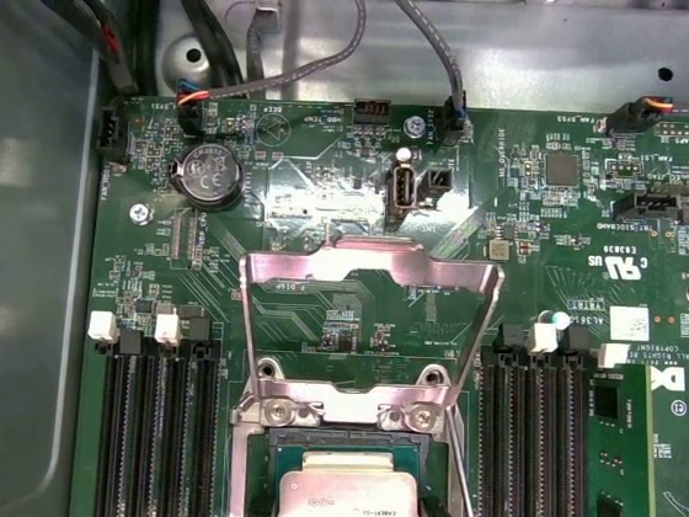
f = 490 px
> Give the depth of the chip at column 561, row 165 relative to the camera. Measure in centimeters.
17.0 centimeters
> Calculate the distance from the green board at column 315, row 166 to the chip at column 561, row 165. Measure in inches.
3.4 inches
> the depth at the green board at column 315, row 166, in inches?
6.7 inches
